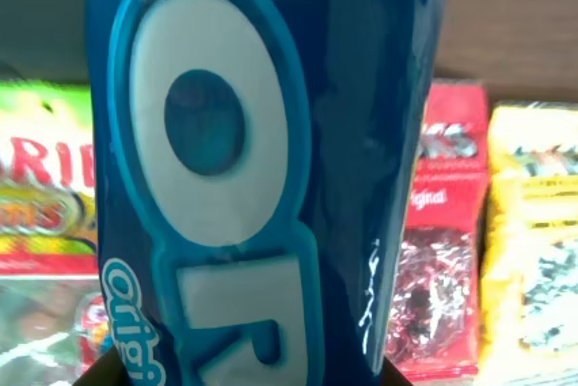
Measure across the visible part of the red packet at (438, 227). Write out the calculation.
True span ≈ 16.3 cm
Endpoints: (430, 378), (447, 83)
Span in the image = sqrt((447 - 430)^2 + (378 - 83)^2) = 295 px
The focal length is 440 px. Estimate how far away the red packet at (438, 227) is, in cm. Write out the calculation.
Distance from the camera = focal length * true span / span in the image = 440 * 16.3 / 295 = 24.3 cm
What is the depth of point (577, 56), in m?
0.275
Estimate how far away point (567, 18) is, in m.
0.269
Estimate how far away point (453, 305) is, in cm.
23.8
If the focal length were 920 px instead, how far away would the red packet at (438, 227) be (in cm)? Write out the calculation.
Distance from the camera = focal length * true span / span in the image = 920 * 16.3 / 295 = 50.8 cm
